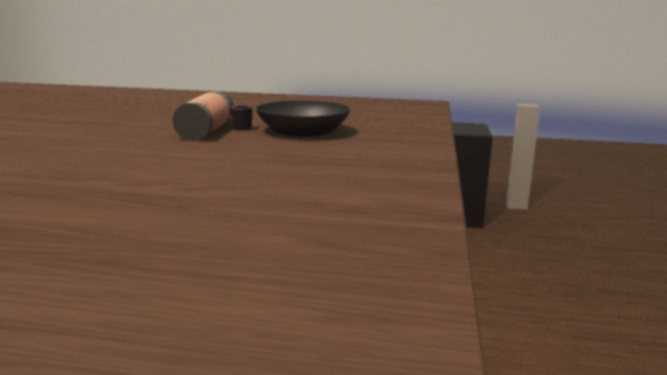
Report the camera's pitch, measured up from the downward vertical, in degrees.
73
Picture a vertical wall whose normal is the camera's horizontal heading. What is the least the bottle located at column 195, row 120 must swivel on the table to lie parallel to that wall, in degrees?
85
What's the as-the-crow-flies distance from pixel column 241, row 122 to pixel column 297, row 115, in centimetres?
10
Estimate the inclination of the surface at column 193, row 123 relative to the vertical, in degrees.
0
